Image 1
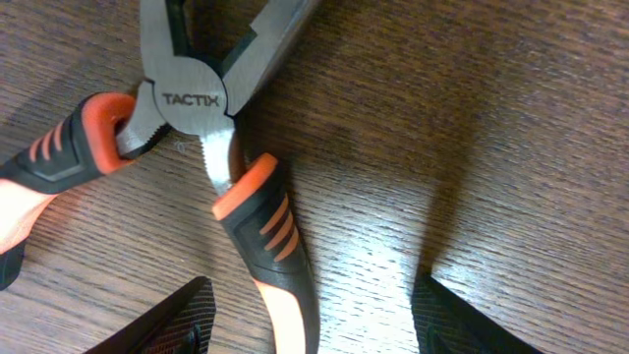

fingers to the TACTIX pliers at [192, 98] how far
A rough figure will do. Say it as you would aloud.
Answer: Six centimetres
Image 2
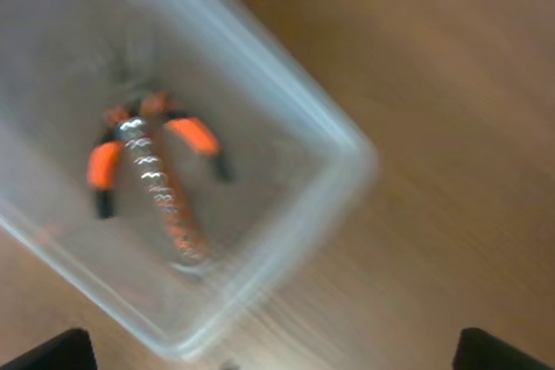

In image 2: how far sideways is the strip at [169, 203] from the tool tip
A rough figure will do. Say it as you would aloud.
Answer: Left by nine centimetres
